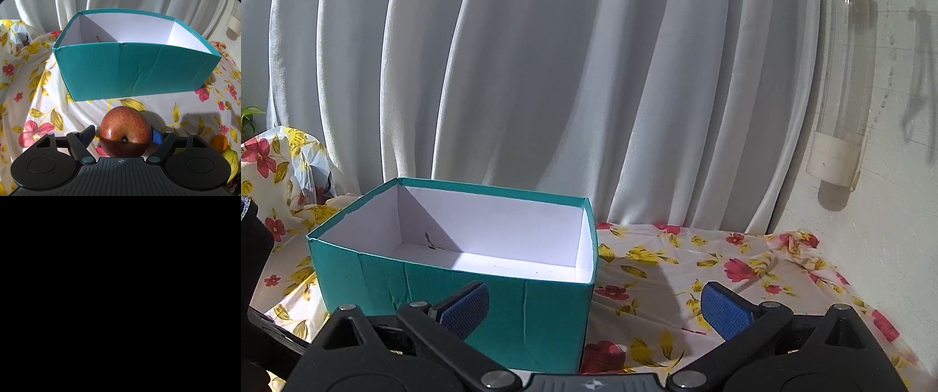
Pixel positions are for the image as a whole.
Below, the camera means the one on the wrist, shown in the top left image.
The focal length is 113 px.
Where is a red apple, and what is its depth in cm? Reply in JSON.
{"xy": [125, 131], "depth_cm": 11.1}
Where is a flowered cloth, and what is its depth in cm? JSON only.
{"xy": [45, 105], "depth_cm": 17.7}
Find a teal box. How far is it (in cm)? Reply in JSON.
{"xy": [128, 72], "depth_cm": 14.5}
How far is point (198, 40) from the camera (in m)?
0.195
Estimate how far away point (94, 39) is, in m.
0.286
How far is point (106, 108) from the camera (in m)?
0.186
